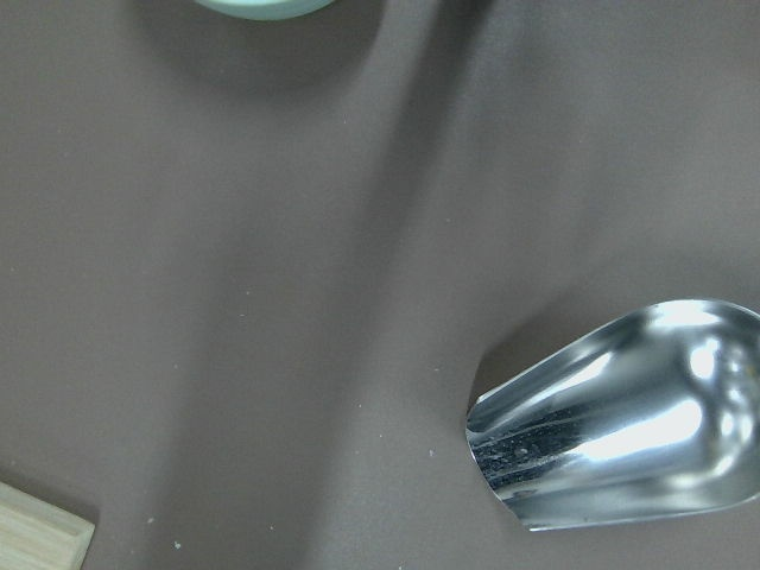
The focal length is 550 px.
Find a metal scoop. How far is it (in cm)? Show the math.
Location: (628, 410)
Endpoints: (607, 324), (627, 521)
Span in the image = √((627 - 607)² + (521 - 324)²) = 198 px
True span ≈ 9.5 cm
Depth = focal length · true span / span in the image = 550 · 9.5 / 198 = 26.4 cm
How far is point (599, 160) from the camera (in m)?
0.274
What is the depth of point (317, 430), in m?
0.285
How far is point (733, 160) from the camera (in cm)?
27.1
